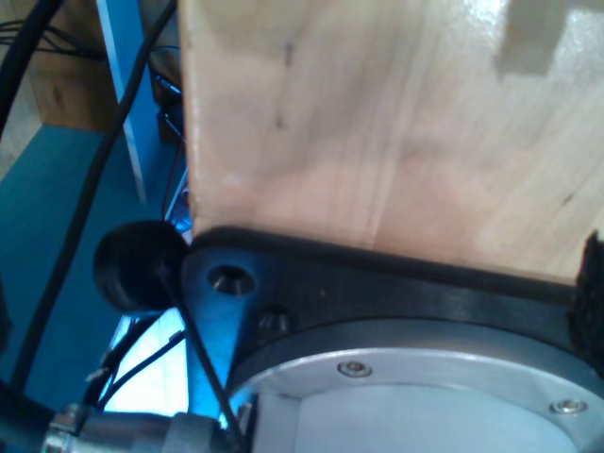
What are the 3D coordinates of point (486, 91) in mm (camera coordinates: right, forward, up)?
(31, 95, 23)

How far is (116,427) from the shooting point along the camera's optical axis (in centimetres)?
15.2

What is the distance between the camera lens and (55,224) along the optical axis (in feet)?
2.845

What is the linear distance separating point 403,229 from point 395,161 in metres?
0.018

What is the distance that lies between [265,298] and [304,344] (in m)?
0.017

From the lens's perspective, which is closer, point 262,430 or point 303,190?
point 303,190

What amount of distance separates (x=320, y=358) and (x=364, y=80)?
7.2cm

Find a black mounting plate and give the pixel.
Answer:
(396, 292)

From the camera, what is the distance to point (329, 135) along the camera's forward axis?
0.105 m

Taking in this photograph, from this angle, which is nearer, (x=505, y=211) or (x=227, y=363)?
(x=505, y=211)

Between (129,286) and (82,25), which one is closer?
(129,286)

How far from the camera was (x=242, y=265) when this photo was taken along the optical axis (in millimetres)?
126

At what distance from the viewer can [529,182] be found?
0.350 feet

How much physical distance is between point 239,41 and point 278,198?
34 mm

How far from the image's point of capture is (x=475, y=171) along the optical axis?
0.107 meters

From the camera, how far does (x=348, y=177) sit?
11.2 centimetres

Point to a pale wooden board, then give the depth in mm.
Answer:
(378, 123), 102 mm

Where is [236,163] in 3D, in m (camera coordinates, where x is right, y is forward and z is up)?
(-0.012, 0.113, 0.013)

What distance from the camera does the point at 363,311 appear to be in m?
0.134
